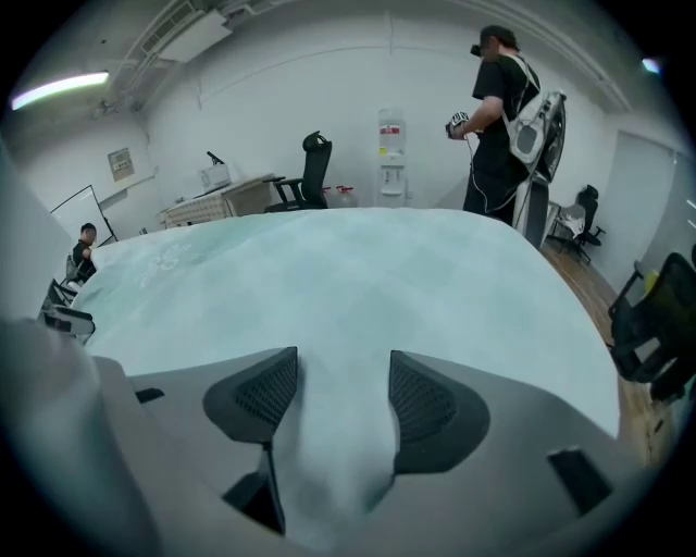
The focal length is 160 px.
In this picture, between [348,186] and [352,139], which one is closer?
[352,139]

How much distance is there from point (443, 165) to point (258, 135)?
2.280 meters

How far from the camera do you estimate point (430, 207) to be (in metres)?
1.903

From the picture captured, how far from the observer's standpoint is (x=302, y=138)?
1.578 meters

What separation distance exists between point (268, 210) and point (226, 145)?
4.719ft

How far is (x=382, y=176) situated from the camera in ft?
5.086

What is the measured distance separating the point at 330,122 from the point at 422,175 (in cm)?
122.0

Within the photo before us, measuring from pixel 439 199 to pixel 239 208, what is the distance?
93.63 inches

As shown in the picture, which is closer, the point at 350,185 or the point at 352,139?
the point at 352,139

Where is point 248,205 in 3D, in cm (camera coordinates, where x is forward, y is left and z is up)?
(169.8, 114.1, 80.7)

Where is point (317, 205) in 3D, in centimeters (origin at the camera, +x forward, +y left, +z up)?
(137.9, 25.0, 60.3)

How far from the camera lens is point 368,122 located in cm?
139.7

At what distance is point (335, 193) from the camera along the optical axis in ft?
5.533

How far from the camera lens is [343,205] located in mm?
1679

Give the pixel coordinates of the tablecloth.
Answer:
(359,272)

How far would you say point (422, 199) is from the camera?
1.859m

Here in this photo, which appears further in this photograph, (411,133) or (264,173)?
(264,173)

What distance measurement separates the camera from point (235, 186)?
126.8 centimetres
